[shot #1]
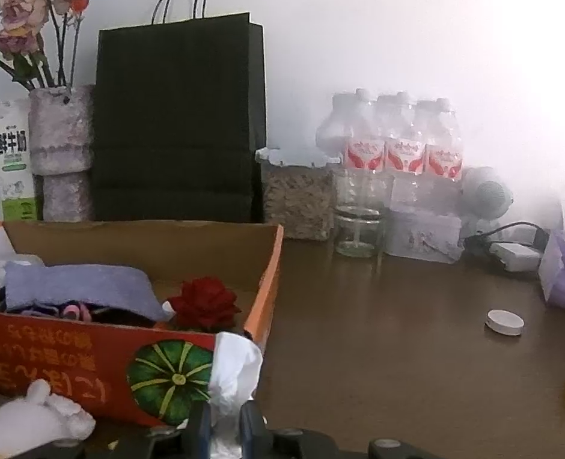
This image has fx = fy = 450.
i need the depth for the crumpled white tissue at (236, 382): The camera is 0.132 m from the crumpled white tissue at (236, 382).
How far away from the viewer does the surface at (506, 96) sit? The camera is 0.651 m from the surface at (506, 96).
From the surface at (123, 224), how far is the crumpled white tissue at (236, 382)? About 0.355 m apart.
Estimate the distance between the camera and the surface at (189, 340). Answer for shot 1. Roughly 0.221 m.
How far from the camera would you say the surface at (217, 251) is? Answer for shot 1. It's roughly 0.448 m from the lens.
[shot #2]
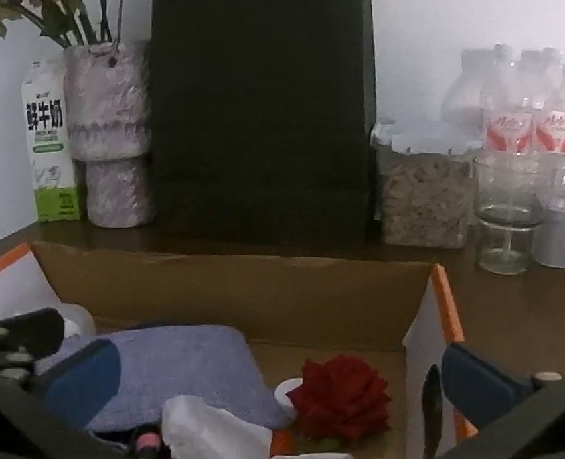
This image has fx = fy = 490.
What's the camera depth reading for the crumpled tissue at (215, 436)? Estimated at 0.207 m.
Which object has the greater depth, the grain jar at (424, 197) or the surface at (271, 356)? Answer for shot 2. Probably the grain jar at (424, 197).
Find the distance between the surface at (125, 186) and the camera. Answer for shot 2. Its depth is about 0.621 m.
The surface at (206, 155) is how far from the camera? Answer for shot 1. Around 0.629 m.
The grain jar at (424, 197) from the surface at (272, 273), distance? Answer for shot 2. Approximately 0.237 m.
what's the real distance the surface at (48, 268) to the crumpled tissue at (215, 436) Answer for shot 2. Estimated: 0.255 m.
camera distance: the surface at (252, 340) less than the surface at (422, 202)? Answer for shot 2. Yep.
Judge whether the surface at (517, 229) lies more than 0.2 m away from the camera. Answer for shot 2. Yep.
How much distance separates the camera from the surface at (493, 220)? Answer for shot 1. Somewhere near 0.659 m.
